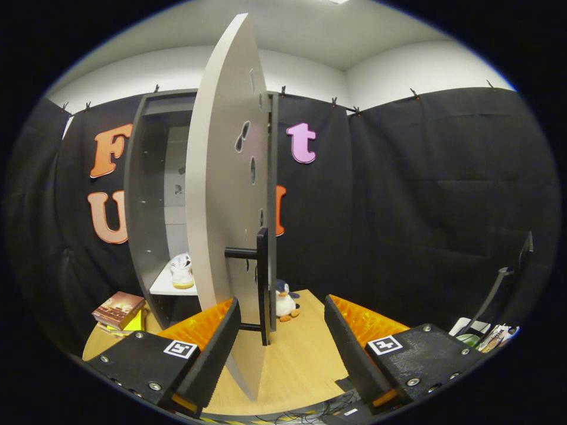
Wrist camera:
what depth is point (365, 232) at About 107.4 cm
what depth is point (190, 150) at About 11.7 cm
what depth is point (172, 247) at About 66.6 cm
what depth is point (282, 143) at About 99.9 cm
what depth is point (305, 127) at About 103.4 cm
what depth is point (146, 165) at About 45.0 cm
